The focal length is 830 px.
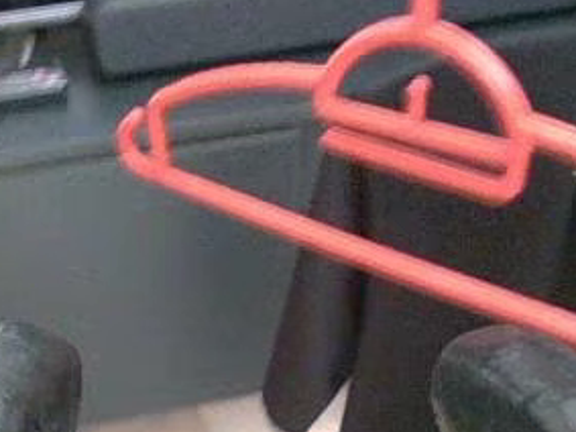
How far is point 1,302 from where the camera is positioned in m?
0.827

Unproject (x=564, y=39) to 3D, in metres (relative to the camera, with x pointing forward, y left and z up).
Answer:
(0.396, -0.122, 0.077)

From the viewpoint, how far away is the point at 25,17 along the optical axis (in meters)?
0.983

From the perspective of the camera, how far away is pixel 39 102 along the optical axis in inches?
35.49

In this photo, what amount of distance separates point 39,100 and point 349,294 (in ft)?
1.795

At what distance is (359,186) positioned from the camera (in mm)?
459

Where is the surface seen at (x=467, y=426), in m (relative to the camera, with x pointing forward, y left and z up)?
(0.093, -0.020, -0.024)

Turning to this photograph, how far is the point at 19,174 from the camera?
0.791m

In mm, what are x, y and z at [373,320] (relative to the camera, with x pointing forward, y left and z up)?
(495, -50, -62)

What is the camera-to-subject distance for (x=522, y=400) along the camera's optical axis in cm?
8.2

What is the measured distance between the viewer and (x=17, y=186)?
79.3 centimetres

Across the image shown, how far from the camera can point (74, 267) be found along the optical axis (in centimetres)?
83.5

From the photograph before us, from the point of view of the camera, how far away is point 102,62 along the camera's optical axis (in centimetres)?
91.6

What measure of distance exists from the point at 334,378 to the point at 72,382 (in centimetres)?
43.9
